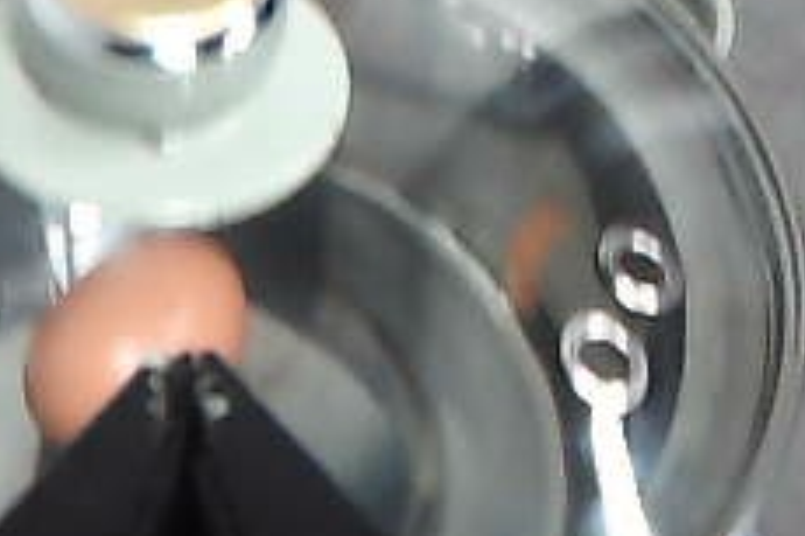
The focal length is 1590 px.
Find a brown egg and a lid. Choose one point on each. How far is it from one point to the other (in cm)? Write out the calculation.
Brown egg: at (134, 324), depth ~ 29.3 cm
Lid: at (439, 120), depth ~ 37.9 cm
Gap in the image plane ~ 7.9 cm
Depth gap = 37.9 - 29.3 = 8.6 cm
Straight-line distance = sqrt(gap in the image plane**2 + depth gap**2) = sqrt(7.9**2 + 8.6**2) = 11.7 cm
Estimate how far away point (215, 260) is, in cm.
30.6
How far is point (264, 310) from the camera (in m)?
0.428
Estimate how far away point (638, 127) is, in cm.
33.4
